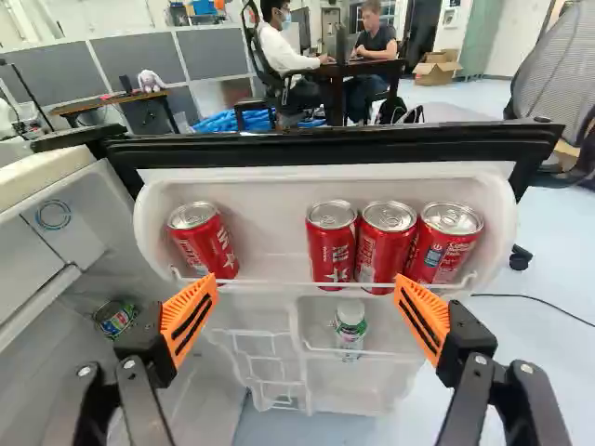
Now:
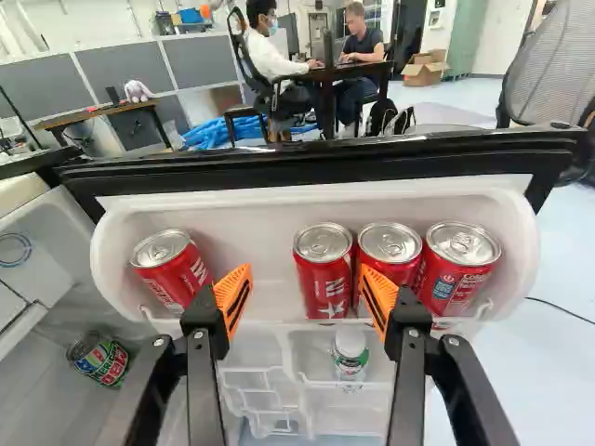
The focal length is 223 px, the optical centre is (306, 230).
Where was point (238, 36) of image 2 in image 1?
[251, 29]
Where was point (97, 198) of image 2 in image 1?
[137, 170]
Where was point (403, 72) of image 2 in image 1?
[415, 71]
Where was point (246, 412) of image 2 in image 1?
[251, 381]
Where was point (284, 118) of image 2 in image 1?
[293, 112]
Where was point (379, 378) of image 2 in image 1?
[376, 348]
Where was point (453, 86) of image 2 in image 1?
[464, 87]
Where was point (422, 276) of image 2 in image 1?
[416, 247]
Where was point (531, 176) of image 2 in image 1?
[514, 163]
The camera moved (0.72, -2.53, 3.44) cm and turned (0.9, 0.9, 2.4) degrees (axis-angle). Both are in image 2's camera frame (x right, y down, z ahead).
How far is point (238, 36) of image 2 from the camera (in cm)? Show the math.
Match in image 1: (251, 29)
Lens distortion: small
Corrected for the turn = (251, 29) rotated by (-0.9, -0.9, -2.4) degrees = (240, 37)
Disparity in x = 240 − 238 = 2 px, too small to triangulate
Depth by eye ≈ 177.5 cm
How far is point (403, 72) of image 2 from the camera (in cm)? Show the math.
Match in image 1: (415, 71)
Lens distortion: small
Corrected for the turn = (415, 71) rotated by (-0.9, -0.9, -2.4) degrees = (403, 73)
Disparity in y = 73 − 72 = 1 px, too small to triangulate
Depth by eye ≈ 503.9 cm
